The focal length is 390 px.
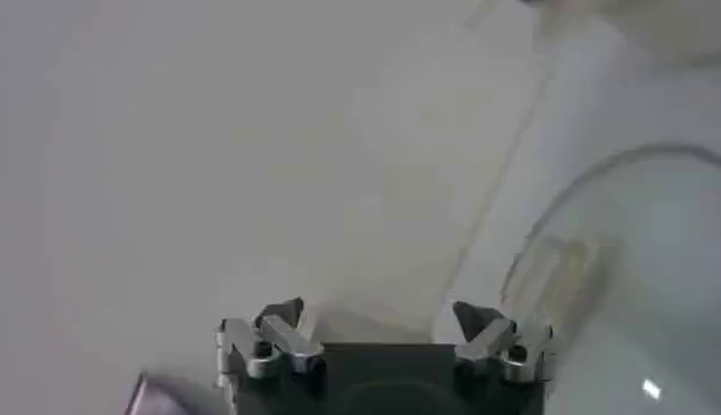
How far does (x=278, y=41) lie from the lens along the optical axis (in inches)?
24.28

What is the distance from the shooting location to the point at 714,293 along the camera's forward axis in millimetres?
236

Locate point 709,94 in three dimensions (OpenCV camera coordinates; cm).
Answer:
(26.4, -8.5, 29.2)

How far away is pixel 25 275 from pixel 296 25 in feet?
2.160

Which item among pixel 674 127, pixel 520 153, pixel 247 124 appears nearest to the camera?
pixel 674 127

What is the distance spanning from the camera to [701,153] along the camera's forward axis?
280 millimetres

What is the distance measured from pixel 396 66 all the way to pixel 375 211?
0.237 meters

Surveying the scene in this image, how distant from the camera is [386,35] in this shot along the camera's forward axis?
0.612 meters

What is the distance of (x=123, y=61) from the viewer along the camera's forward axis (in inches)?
24.36

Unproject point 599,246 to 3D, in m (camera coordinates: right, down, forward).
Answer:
(0.217, 0.035, 0.349)

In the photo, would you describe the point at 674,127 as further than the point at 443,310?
No

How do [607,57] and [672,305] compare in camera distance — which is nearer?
[672,305]

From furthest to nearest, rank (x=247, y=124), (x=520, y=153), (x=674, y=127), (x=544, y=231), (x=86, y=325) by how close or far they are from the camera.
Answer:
(x=86, y=325) > (x=247, y=124) > (x=520, y=153) > (x=544, y=231) > (x=674, y=127)

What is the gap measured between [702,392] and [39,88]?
872mm

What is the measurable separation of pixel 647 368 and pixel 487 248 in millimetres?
327

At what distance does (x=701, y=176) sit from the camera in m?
0.273

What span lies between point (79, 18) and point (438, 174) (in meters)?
0.625

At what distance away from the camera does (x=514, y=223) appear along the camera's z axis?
0.527 m

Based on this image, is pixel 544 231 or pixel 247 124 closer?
pixel 544 231

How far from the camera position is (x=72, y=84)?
619 mm

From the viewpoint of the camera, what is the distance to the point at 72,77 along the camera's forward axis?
2.024 feet

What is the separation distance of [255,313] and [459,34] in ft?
1.914

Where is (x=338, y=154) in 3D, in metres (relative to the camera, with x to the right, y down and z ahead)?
(-0.036, -0.088, 0.646)
